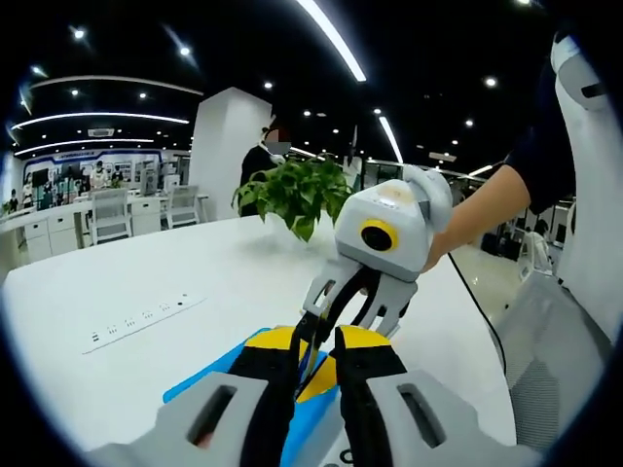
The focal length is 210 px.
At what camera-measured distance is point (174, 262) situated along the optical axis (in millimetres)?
479

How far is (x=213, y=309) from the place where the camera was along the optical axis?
325 mm

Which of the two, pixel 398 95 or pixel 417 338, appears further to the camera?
pixel 398 95

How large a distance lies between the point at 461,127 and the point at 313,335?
529.5 cm

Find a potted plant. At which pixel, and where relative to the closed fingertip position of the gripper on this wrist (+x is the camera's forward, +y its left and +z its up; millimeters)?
(293, 195), offset (474, 68, 171)

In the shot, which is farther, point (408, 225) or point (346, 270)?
point (346, 270)

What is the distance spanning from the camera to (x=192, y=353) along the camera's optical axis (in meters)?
0.212

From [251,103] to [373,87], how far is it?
2118 millimetres

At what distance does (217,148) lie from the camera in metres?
2.695

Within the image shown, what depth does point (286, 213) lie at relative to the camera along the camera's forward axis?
1.919 ft

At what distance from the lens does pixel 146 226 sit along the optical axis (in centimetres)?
175.0

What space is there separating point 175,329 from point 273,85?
12.600 ft

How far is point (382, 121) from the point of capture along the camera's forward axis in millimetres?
3790

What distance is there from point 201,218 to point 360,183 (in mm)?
2149

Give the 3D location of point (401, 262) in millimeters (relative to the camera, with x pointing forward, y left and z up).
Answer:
(139, -62, -21)

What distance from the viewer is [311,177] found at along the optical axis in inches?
24.21

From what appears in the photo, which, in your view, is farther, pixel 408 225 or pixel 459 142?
pixel 459 142

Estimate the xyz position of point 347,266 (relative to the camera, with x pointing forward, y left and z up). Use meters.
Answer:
(0.174, -0.027, -0.028)
